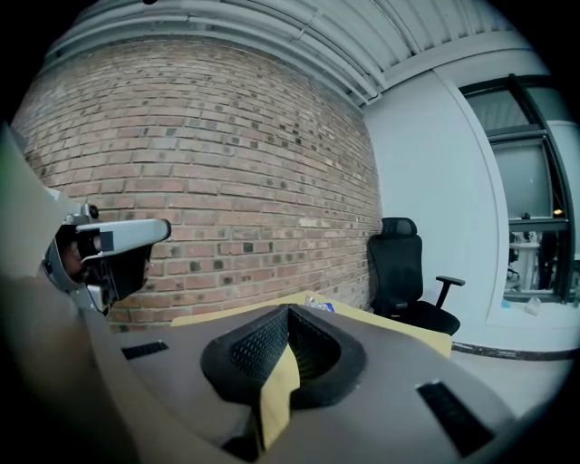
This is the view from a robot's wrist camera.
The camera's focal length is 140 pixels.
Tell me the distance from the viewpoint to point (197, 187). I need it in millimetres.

Approximately 432 mm.

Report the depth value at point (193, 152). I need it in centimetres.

Approximately 41.4 cm.

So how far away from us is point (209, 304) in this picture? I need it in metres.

Approximately 0.447 m.

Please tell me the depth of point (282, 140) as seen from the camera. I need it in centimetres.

Approximately 62.6 cm.

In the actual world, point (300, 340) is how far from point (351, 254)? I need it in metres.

Approximately 0.918 m.

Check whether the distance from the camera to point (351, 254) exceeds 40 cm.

Yep.

